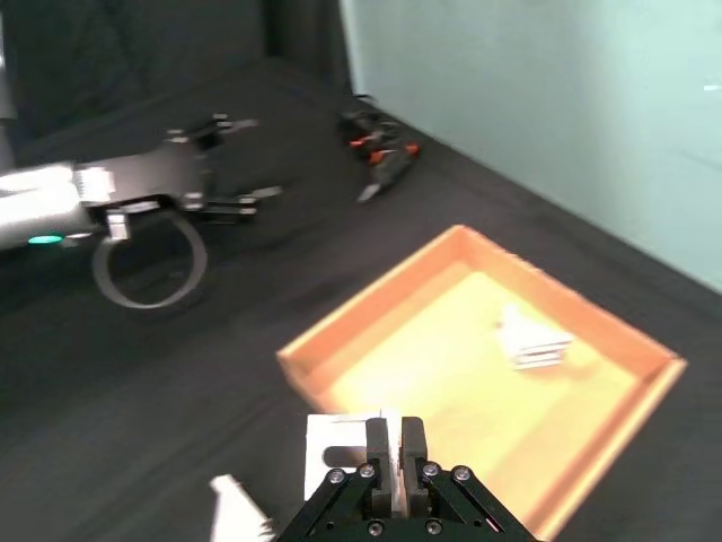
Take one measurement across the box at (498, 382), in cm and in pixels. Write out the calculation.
True span ≈ 20.5 cm
Opposite edges: (357, 295), (616, 455)
Apparent span = √((616 − 357)² + (455 − 295)²) = 304 px
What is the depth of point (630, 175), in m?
0.683
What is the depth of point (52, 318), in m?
0.413
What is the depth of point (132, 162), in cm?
36.0
